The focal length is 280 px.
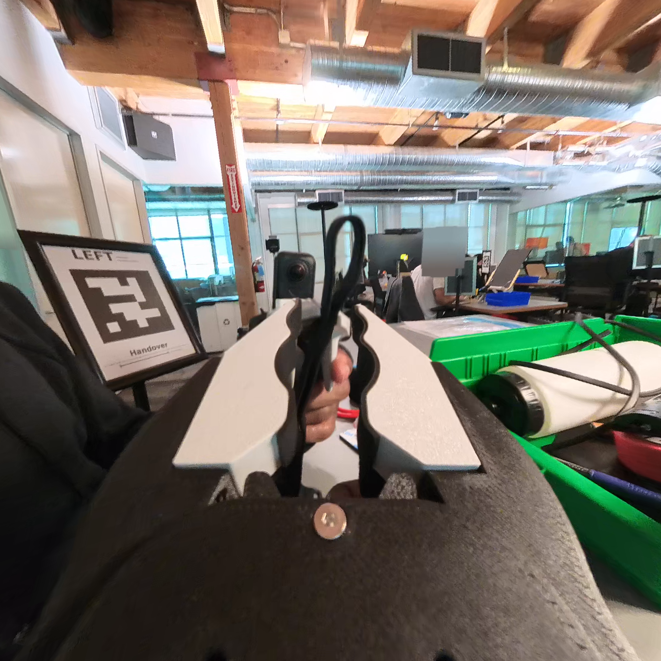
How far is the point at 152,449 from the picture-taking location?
6.6cm

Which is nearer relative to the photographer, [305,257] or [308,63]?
[305,257]

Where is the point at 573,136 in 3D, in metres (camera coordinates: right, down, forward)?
(4.067, -3.247, 4.650)

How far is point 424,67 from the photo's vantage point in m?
2.24

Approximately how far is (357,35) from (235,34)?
1117mm

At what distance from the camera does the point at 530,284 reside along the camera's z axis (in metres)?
4.41

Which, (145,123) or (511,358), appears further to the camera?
(145,123)

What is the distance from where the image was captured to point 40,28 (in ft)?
7.01

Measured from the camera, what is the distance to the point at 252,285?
299.5 cm

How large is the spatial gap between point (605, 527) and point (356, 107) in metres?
4.76

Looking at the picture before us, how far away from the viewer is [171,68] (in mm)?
2498

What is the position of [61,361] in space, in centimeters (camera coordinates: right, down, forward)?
(-26.7, 3.1, 27.5)

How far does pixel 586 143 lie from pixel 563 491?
7.17 meters

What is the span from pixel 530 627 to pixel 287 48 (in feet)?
12.37

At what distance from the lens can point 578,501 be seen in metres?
0.16

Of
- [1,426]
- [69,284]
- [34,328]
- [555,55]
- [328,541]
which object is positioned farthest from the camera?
[555,55]

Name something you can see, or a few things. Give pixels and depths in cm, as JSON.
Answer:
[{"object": "white cylinder", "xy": [575, 401], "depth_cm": 26.0}, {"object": "different framed marker sign", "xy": [114, 304], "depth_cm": 54.8}, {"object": "green bin", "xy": [483, 343], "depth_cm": 31.9}]

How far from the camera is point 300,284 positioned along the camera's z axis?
303 millimetres
